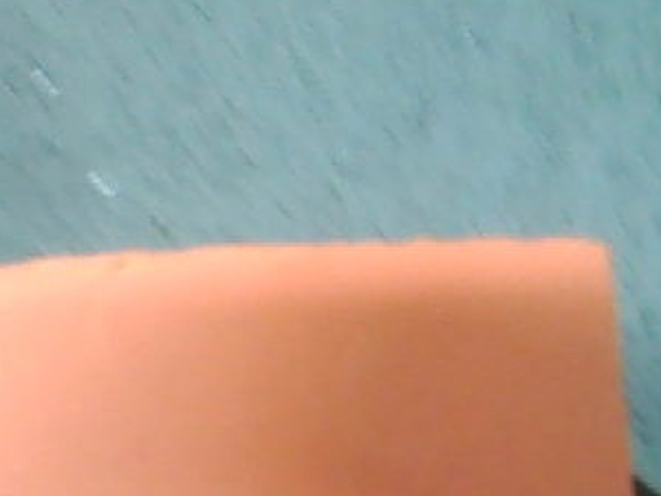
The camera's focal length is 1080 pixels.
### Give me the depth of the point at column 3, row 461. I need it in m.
0.088 m.

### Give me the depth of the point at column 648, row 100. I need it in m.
0.271 m.

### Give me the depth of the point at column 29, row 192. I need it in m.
0.260 m.

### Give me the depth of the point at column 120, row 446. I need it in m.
0.087 m.

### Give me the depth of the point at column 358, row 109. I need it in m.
0.272 m.

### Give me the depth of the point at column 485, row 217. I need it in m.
0.258 m.

